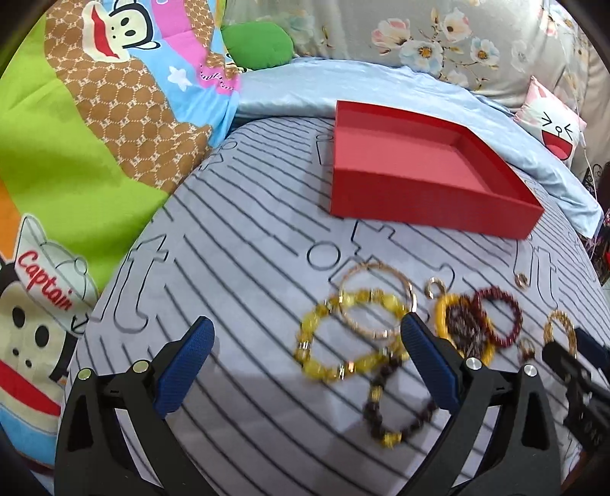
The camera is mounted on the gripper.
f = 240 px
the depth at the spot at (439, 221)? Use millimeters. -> 191 mm
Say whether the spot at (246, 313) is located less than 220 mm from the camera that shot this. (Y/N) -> Y
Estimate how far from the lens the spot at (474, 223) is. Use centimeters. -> 18.3 cm
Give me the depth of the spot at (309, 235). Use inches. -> 7.6 in
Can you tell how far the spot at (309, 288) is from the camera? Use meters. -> 0.161 m
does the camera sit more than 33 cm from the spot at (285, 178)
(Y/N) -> N
